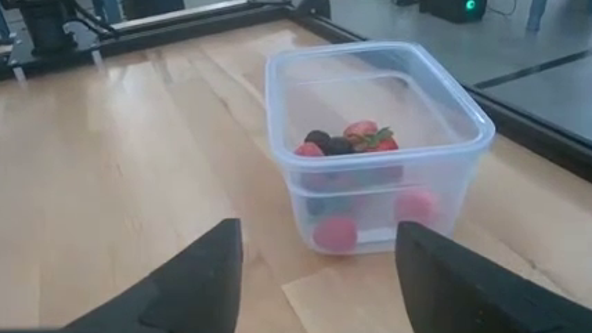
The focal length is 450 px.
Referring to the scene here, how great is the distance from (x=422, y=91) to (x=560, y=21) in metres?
3.697

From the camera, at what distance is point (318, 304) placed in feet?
0.872

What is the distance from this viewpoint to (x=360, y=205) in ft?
0.865

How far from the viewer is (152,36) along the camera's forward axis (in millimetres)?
693

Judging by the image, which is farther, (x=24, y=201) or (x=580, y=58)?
(x=580, y=58)

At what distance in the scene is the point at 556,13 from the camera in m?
3.540

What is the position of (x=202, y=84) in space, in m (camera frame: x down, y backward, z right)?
(-0.099, -0.549, -0.114)

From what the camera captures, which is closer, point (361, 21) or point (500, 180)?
point (500, 180)

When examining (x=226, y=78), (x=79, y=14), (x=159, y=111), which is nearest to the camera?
(x=159, y=111)

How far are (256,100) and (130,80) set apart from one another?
0.194m

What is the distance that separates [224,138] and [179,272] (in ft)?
1.194

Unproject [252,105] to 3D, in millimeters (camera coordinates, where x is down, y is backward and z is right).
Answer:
(-65, -487, -48)

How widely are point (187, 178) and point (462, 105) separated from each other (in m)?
0.223

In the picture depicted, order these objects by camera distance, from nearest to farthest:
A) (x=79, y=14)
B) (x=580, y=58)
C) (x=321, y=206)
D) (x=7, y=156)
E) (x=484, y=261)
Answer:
1. (x=484, y=261)
2. (x=321, y=206)
3. (x=7, y=156)
4. (x=79, y=14)
5. (x=580, y=58)

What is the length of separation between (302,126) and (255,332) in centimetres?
20.1

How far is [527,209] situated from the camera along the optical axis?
0.330 m

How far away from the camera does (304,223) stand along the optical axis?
273mm

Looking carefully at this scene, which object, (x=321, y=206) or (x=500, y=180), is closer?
(x=321, y=206)

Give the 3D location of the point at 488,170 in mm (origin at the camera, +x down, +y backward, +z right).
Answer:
(4, -371, 155)

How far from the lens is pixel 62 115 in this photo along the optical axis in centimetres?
50.8

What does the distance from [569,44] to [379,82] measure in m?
3.192

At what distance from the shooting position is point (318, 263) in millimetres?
293

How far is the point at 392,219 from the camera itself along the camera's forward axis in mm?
272
